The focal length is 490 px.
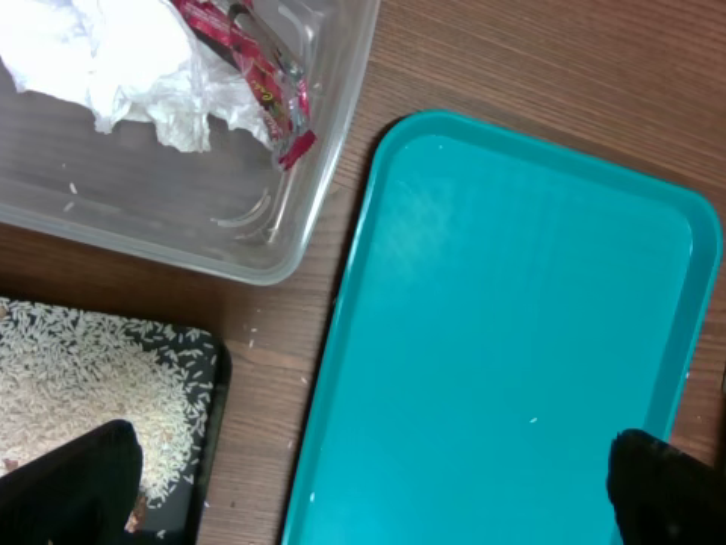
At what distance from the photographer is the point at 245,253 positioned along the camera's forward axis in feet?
1.09

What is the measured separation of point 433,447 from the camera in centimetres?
37.6

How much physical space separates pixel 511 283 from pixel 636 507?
0.30 metres

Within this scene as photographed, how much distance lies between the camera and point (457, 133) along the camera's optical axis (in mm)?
352

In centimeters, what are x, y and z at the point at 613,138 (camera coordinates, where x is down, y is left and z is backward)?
(-10.6, -19.9, -38.3)

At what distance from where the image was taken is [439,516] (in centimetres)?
38.4

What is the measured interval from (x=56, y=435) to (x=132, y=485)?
276 millimetres

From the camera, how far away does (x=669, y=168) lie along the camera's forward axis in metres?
0.40

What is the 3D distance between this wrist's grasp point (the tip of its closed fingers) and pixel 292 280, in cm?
25.6

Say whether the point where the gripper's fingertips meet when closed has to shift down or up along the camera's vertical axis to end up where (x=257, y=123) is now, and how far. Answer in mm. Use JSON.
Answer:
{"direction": "up", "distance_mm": 125}

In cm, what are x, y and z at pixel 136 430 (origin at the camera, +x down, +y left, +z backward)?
(10.4, 14.9, -32.6)

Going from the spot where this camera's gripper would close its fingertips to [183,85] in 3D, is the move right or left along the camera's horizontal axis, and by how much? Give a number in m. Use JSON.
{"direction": "left", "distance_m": 0.101}

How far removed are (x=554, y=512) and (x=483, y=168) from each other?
0.956 feet

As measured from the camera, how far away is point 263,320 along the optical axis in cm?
34.3

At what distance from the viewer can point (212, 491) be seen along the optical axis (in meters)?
0.35

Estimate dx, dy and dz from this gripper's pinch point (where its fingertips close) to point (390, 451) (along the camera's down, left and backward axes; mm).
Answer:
(101, -20, -274)

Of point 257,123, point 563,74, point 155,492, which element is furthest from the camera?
point 563,74

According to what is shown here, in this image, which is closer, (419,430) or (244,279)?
(244,279)

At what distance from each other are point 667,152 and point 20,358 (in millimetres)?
496

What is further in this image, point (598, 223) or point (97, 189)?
point (598, 223)

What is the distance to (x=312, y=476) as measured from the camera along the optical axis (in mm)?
358

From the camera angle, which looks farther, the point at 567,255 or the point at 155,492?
the point at 567,255

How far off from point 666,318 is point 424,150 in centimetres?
25.4

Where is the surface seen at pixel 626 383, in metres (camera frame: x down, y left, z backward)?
(0.094, -0.223, -0.406)

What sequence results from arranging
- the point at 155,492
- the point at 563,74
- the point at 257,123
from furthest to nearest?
the point at 563,74 > the point at 155,492 > the point at 257,123

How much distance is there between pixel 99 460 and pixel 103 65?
24.9cm

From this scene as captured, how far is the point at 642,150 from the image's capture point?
390 millimetres
